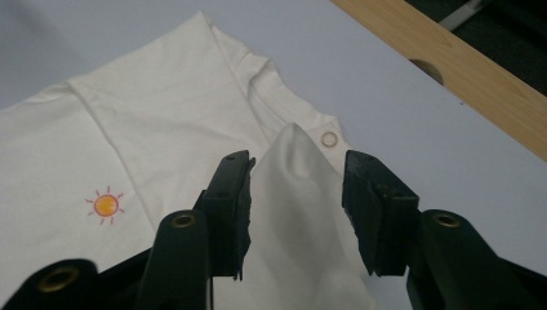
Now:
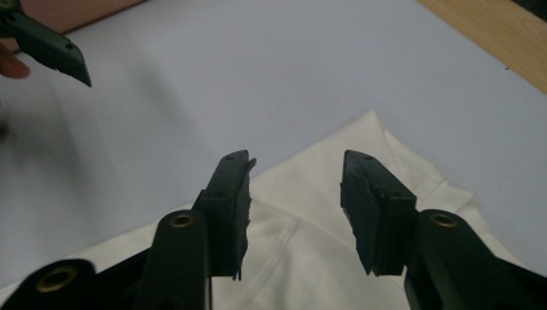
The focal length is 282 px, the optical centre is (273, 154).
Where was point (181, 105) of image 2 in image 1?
[45, 22]
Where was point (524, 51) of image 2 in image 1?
out of view
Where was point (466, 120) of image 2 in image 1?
[278, 21]
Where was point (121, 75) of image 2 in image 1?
out of view
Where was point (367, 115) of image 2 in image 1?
[197, 15]
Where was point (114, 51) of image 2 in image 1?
out of view
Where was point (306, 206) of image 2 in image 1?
[151, 79]
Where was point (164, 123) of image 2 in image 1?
[29, 36]
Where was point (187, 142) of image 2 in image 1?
[52, 49]
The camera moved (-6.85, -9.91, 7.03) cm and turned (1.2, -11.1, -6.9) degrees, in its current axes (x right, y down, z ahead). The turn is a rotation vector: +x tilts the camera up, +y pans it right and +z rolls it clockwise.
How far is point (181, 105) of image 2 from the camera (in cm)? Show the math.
In image 1: (45, 22)
Lens distortion: small
Corrected for the turn = (45, 22) rotated by (-1.2, 11.1, 6.9) degrees = (140, 24)
Shift in y = 24 - 105 = -81 px
Pixels from centre = 24 - 154 = -130 px
Depth = (focal length * move down - pixels from centre * move ahead) / shift = (282 * (-9.91) - (-130) * 7.03) / (-81) = (-2794.62 - (-913.9)) / (-81) = -1880.72 / (-81) = 23.2 cm
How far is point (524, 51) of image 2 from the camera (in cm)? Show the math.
In image 1: out of view, so can't triangulate
Depth by eye: about 25.7 cm
